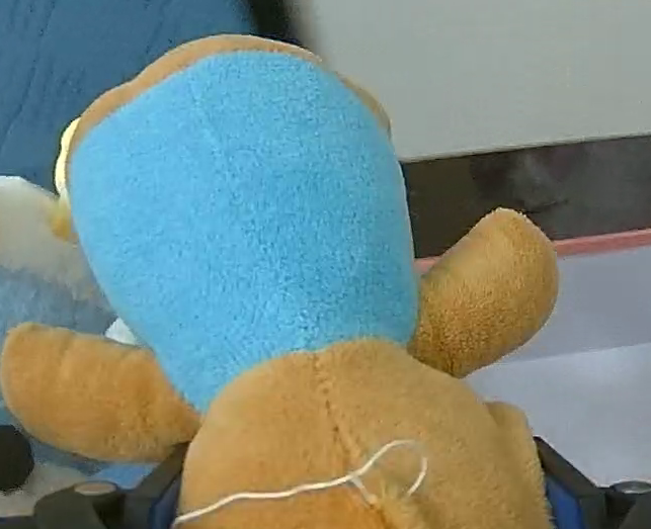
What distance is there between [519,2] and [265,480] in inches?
10.79

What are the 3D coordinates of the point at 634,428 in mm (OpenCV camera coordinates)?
(197, 104, 446)

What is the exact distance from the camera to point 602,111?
0.340 m

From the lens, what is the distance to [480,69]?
33.9 centimetres

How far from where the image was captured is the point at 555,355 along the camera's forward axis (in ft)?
1.571

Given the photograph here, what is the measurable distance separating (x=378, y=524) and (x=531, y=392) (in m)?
0.409

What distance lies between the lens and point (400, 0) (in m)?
0.325

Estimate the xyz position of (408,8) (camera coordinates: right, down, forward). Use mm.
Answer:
(37, -116, 327)

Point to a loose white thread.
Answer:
[347, 479]

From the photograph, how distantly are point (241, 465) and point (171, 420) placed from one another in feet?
0.118

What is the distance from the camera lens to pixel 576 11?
1.020ft

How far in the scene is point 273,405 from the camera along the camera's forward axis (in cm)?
11.1

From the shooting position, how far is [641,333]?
17.78 inches

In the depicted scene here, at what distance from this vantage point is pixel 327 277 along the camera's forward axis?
12.3cm
